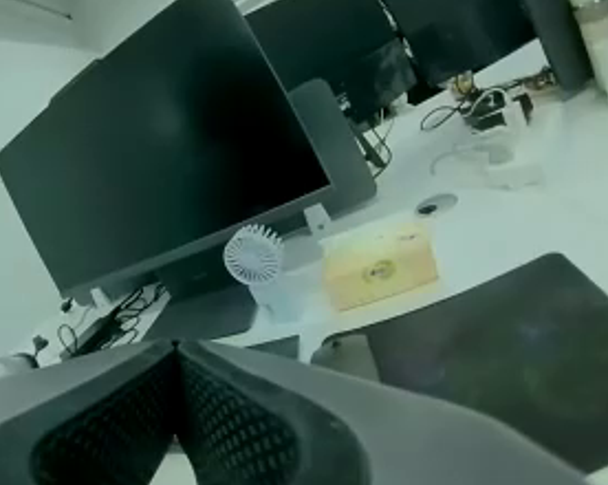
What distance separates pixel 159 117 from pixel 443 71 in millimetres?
741

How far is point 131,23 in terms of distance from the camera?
2453mm

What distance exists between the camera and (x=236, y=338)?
447mm

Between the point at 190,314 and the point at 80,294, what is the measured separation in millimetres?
239

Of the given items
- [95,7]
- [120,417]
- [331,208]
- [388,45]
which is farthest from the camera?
[95,7]

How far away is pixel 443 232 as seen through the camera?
48.2 cm

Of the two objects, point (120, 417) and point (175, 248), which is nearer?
point (120, 417)

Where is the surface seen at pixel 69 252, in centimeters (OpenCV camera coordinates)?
(-42.5, 3.3, 51.6)

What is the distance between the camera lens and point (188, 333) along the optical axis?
0.492 metres

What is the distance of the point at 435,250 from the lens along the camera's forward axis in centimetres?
45.6

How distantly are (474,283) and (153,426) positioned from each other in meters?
0.354

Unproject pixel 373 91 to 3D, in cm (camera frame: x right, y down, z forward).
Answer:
(21.2, -40.6, 90.9)

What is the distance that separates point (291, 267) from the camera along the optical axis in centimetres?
56.6

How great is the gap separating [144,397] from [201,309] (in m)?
0.476

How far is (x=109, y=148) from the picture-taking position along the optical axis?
0.434m

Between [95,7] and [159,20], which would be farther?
[95,7]

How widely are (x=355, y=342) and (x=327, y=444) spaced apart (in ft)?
0.931

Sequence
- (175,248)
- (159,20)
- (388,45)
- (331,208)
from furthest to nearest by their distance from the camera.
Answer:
(388,45), (331,208), (175,248), (159,20)

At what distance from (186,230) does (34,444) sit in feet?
1.507

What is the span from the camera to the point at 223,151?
43.4 centimetres

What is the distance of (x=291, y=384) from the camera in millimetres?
87

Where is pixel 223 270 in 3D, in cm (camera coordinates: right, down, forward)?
(-13.0, 4.8, 55.2)

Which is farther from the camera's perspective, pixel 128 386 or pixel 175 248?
pixel 175 248
